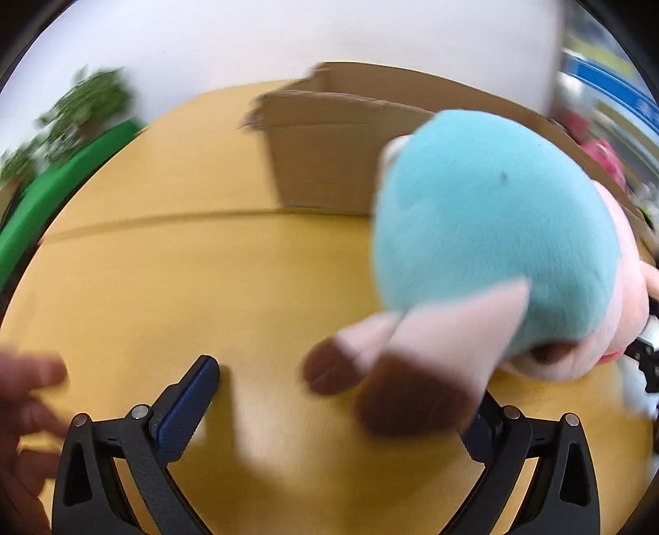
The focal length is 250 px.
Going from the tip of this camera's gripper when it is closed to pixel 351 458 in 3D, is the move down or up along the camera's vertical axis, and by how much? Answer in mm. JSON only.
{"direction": "down", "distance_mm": 39}

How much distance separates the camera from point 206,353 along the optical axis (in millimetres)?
114

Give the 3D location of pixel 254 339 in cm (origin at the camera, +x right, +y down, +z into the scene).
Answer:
(-3.6, 2.8, 12.0)

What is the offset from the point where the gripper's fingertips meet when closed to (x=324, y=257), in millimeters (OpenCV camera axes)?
(-1, -50, 21)

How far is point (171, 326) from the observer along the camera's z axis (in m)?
0.123

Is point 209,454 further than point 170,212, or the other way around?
point 170,212

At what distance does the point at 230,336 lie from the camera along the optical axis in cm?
12.0

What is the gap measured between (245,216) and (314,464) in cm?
16.3

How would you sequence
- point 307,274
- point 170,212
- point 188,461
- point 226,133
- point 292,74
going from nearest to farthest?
point 188,461, point 307,274, point 170,212, point 226,133, point 292,74

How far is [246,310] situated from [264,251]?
43mm

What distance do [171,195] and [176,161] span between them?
0.093 metres

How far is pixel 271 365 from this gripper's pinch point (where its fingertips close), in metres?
0.032

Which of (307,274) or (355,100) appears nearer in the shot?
(355,100)

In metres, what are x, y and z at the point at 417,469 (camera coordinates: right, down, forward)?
(0.039, 0.080, 0.081)

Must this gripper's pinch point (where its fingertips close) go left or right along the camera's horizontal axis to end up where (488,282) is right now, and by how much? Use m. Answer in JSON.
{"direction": "right", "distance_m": 0.038}

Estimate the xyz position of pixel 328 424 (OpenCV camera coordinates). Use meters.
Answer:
(0.001, 0.061, 0.096)

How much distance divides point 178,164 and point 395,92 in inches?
13.98

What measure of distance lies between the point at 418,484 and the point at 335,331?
0.084 metres

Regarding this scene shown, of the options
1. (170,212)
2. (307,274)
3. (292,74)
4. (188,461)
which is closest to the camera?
(188,461)

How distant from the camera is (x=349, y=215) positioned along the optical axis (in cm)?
17.3

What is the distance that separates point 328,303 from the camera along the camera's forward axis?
0.434ft

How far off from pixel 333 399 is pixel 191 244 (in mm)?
139

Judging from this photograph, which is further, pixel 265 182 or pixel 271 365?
pixel 265 182

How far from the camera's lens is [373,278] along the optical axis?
142mm

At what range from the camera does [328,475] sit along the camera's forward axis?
8.2cm

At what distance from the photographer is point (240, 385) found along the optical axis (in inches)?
4.15

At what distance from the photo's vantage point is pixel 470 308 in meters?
0.052
